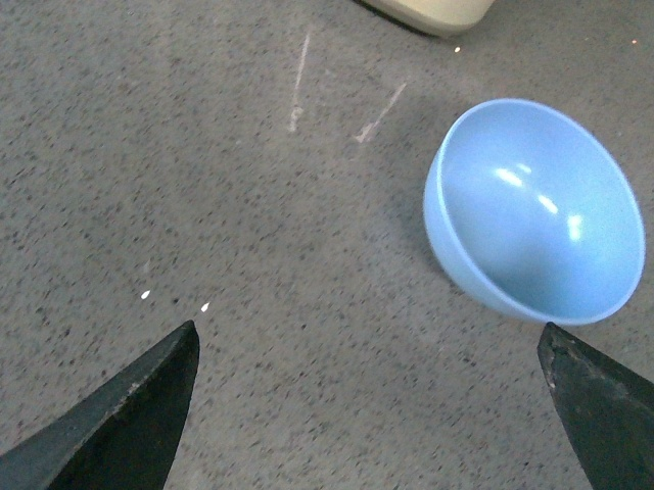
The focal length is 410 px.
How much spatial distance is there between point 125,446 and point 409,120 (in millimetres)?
266

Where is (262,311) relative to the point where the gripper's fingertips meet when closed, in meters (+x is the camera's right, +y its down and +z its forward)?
(-0.043, 0.011, 0.114)

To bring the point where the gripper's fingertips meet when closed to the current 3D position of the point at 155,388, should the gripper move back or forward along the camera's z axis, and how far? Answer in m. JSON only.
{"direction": "back", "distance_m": 0.024}

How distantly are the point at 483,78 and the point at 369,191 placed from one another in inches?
6.01

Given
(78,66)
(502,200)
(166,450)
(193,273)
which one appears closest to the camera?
(166,450)

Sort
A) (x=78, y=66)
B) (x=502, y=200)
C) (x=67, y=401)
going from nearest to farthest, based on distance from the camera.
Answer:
(x=67, y=401), (x=78, y=66), (x=502, y=200)

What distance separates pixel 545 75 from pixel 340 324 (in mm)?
284

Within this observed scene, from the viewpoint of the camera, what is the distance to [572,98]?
1.117 ft

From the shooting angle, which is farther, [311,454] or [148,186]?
[148,186]

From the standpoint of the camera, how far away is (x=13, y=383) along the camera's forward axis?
0.177 metres

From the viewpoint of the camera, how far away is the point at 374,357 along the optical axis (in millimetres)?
223

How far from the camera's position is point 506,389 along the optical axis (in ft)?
0.774

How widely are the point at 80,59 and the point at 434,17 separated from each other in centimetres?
23.4

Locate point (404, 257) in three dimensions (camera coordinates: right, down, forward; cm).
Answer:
(4.7, 0.4, 24.8)

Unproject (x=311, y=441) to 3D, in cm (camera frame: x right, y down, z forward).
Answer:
(-0.8, 9.4, 20.0)

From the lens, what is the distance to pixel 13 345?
0.182 m

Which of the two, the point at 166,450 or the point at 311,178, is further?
the point at 311,178

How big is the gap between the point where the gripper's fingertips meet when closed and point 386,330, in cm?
13.2

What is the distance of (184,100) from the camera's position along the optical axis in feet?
0.809

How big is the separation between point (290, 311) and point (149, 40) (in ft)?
0.633

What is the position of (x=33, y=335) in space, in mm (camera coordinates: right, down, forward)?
(-135, 39, 185)

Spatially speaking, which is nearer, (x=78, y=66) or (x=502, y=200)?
(x=78, y=66)

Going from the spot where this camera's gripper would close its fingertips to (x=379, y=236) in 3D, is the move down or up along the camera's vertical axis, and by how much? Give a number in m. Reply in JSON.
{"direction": "up", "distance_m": 0.030}

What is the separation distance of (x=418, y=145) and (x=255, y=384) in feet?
0.615

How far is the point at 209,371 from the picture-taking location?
0.199 meters

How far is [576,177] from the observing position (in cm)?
26.2

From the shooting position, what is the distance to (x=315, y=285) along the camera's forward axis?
22.8cm
